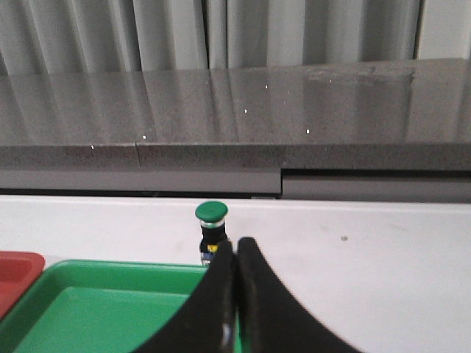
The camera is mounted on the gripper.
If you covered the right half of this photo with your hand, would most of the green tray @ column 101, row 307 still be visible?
yes
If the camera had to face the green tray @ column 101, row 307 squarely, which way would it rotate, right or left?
left
